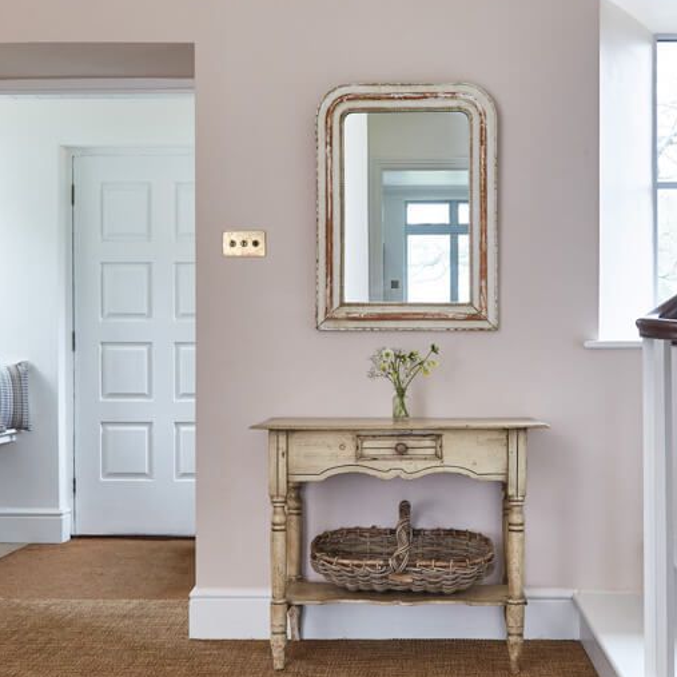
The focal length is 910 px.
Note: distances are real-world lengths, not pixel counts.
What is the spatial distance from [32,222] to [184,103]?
0.96 m

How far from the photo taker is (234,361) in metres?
3.06

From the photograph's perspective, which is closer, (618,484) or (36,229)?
(618,484)

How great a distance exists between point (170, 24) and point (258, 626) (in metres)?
2.02

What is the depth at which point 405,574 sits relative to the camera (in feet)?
8.62

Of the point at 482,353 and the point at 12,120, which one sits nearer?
the point at 482,353

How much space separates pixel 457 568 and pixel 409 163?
1.32m

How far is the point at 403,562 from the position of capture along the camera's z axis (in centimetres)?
263

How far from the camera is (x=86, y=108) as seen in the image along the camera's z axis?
4.63 m

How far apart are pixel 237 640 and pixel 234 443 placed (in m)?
0.65

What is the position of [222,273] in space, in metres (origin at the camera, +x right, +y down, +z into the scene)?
(-0.39, -0.22, 3.07)

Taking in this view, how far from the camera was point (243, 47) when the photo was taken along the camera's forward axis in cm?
307

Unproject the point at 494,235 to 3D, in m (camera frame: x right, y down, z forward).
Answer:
(0.52, -0.34, 2.97)

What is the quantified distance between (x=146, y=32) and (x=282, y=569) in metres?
1.81

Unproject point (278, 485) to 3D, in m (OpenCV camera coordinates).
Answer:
(-0.18, 0.43, 2.68)

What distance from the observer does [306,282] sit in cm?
304

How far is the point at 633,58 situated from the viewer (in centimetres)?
323

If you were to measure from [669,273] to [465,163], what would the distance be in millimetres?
963

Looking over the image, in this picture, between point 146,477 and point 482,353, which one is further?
point 146,477

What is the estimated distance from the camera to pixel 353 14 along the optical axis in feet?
9.97

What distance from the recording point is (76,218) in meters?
4.70
